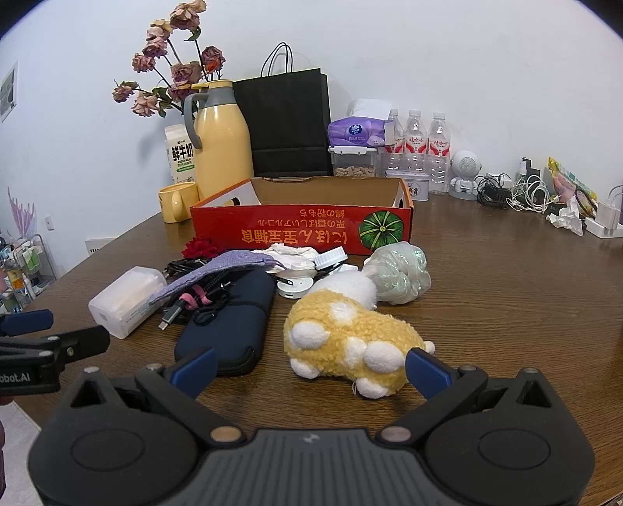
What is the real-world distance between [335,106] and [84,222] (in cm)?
126.9

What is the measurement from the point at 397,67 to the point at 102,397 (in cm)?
86.0

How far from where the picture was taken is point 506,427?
50 mm

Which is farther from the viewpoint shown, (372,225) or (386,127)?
(386,127)

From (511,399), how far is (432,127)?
78.5 centimetres

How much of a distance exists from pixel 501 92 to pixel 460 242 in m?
0.560

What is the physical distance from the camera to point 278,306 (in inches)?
11.96

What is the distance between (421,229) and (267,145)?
450mm

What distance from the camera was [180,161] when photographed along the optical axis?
672mm

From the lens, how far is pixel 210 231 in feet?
1.412

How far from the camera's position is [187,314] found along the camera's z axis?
0.284 meters

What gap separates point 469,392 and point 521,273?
36.8 cm

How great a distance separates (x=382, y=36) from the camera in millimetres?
558

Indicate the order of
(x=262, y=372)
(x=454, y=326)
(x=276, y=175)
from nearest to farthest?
(x=262, y=372) → (x=454, y=326) → (x=276, y=175)

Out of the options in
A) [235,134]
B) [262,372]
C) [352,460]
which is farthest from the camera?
[235,134]

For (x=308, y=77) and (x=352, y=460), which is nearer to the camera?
(x=352, y=460)

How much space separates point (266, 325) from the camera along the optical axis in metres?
0.276

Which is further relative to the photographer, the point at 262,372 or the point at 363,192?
the point at 363,192

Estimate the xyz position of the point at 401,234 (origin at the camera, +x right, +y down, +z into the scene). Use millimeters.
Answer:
(117, -61, 368)

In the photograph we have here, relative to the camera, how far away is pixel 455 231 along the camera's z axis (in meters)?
0.476

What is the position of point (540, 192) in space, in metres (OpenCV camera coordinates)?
(0.624, -0.241, 0.585)

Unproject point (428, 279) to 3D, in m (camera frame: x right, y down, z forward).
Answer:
(0.115, -0.001, 0.272)

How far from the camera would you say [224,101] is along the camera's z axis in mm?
536
